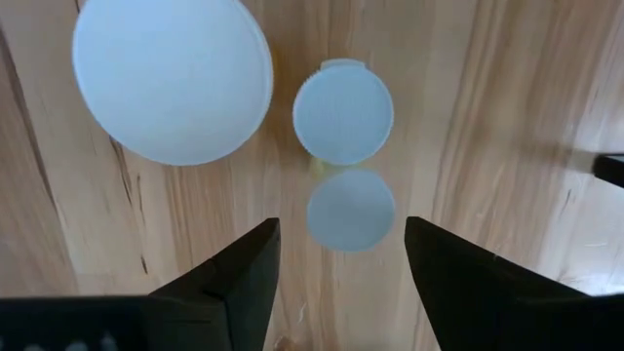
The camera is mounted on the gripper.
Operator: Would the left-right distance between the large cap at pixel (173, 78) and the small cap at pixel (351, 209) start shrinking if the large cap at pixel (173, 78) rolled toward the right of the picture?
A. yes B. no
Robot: A
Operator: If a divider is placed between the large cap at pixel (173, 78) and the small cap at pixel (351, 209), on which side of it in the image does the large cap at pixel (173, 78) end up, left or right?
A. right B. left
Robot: B
